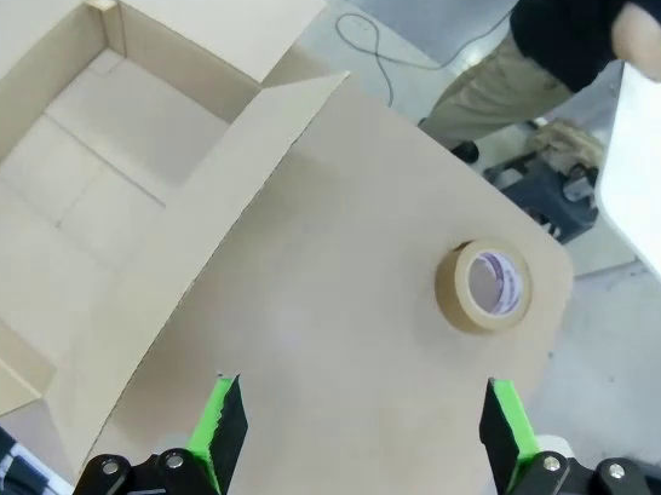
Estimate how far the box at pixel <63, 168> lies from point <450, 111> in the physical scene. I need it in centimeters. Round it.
~110 centimeters
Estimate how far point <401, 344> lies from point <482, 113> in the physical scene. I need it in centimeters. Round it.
~89 centimeters
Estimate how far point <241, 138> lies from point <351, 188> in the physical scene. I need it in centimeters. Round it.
~20 centimeters
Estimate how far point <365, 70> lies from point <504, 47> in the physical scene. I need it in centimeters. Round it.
~78 centimeters
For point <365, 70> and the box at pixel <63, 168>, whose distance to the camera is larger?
Point <365, 70>
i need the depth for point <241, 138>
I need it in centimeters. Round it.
~35 centimeters
